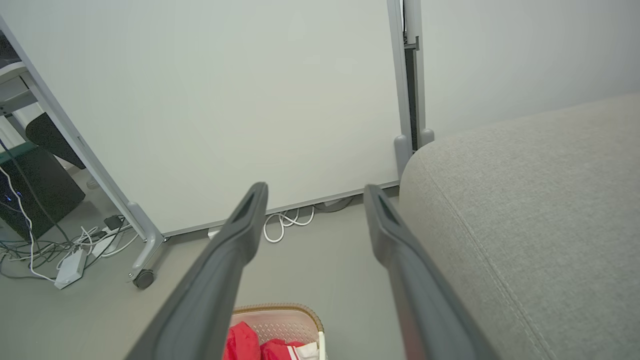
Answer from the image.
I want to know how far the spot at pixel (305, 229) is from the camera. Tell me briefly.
The spot at pixel (305, 229) appears at a camera distance of 85.9 centimeters.
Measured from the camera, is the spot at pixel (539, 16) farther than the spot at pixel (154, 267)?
no
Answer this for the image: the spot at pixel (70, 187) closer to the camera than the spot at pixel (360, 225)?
no
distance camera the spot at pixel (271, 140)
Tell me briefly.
The range from the camera to the spot at pixel (271, 140) is 74.7 centimeters.
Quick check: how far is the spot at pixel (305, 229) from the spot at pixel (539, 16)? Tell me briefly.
From the spot at pixel (305, 229) to the spot at pixel (539, 16) it is 88.6 centimeters.
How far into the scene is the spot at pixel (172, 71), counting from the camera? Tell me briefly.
Along the camera's viewing axis, the spot at pixel (172, 71) is 64.3 centimeters out.
